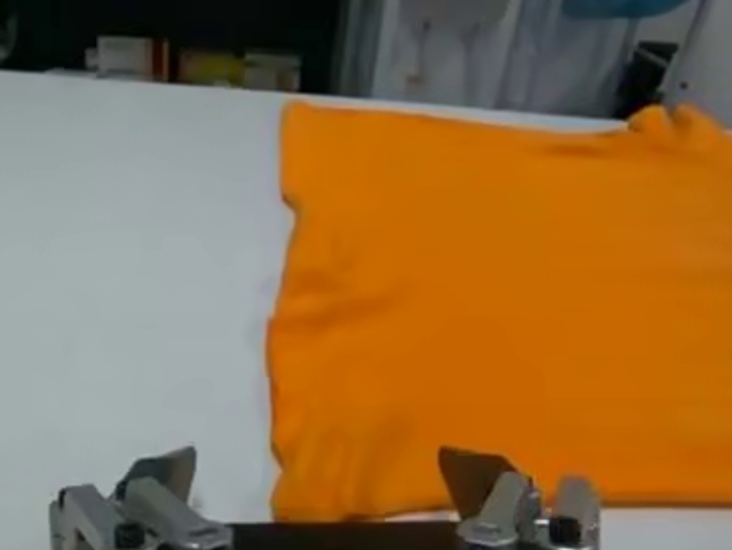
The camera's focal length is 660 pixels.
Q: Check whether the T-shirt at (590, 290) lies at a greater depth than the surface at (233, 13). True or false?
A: false
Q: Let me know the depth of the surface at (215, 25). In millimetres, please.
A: I'd say 1716 millimetres.
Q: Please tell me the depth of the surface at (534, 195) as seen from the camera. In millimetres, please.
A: 498 millimetres or so.
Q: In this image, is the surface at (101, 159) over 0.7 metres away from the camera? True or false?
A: false
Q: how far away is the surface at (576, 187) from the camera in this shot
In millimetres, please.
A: 524 millimetres.
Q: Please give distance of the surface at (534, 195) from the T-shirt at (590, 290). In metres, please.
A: Roughly 0.125 metres.
